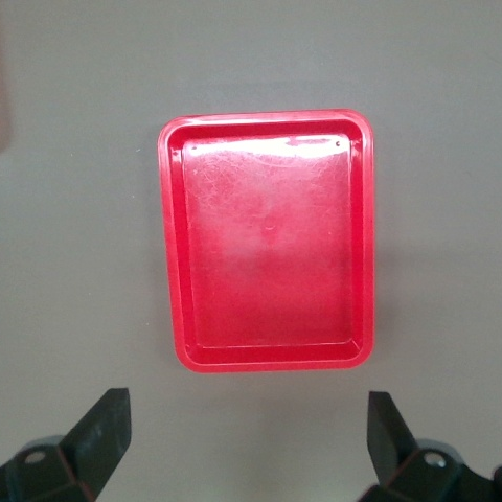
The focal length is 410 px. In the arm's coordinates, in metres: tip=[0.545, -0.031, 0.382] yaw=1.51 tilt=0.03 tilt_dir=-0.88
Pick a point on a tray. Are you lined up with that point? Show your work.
Tray: at (267, 240)
Where the gripper would land: (275, 258)
Error right in the picture ≈ -0.010 m
Error up in the picture ≈ 0.025 m
Picture right, in the arm's axes = (cos(yaw), sin(yaw)) = (cos(1.51), sin(1.51)) = (0.061, 0.998)
Picture up, in the arm's axes = (-sin(yaw), cos(yaw)) = (-0.998, 0.061)
Move = error right × picture right + error up × picture up = -0.010 × (0.061, 0.998) + 0.025 × (-0.998, 0.061) = (-0.026, -0.008) m
Goal = tip + move = (0.545, -0.031) + (-0.026, -0.008) = (0.519, -0.039) m
Distance to move = √((-0.026)² + (-0.008)²) = 0.027 m
Lined up (within 0.02 m)? 0.027 ≥ 0.02, so no
